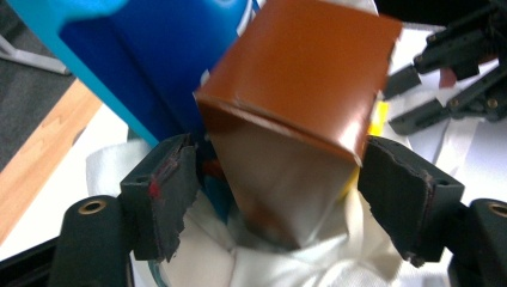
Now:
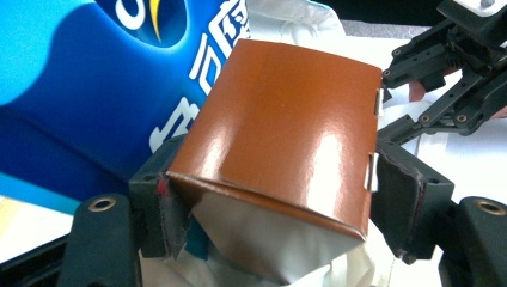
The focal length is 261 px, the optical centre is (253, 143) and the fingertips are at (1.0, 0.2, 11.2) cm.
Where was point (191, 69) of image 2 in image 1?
[238, 24]
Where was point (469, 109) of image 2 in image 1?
[501, 95]
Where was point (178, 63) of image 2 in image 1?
[230, 17]
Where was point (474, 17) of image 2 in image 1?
out of view
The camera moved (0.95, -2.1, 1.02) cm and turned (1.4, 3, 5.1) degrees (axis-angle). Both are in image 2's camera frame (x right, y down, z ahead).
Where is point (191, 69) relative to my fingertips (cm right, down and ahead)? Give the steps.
Same point in image 1: (238, 24)
Lens distortion: small
Corrected for the turn = (238, 24) rotated by (-1.4, -3, -5.1) degrees = (214, 33)
Parallax in y = 33 - 69 = -36 px
Pixels from centre = 33 - 143 = -110 px
Depth = (focal length * move down - pixels from centre * move ahead) / parallax = (261 * (-2.1) - (-110) * 1.02) / (-36) = (-548.1 - (-112.2)) / (-36) = -435.9 / (-36) = 12.1 cm
Right of the camera = (x - centre x) * depth / focal length = (191 - 253) * 12.1 / 261 = -2.9 cm
Down from the camera = (y - centre y) * depth / focal length = (69 - 143) * 12.1 / 261 = -3.4 cm
From the fingertips = (right, down, depth) - fingertips = (-2.9, -3.4, 12.1) - (1.0, 0.2, 11.2) = (-3.9, -3.6, 0.9) cm
If I closed now, would that point be between the fingertips? no
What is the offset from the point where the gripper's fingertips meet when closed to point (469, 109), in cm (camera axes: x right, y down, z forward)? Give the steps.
Same point in image 1: (501, 95)
Lens distortion: small
Corrected for the turn = (501, 95) rotated by (-1.4, -3, -5.1) degrees = (470, 83)
Parallax in y = 83 - 109 = -26 px
Pixels from centre = 83 - 143 = -60 px
Depth = (focal length * move down - pixels from centre * move ahead) / parallax = (261 * (-2.1) - (-60) * 1.02) / (-26) = (-548.1 - (-61.2)) / (-26) = -486.9 / (-26) = 18.7 cm
Right of the camera: about 15.7 cm
Down from the camera: about -2.5 cm
From the fingertips = (right, down, depth) - fingertips = (15.7, -2.5, 18.7) - (1.0, 0.2, 11.2) = (14.7, -2.7, 7.5) cm
If I closed now, would that point be between the fingertips? no
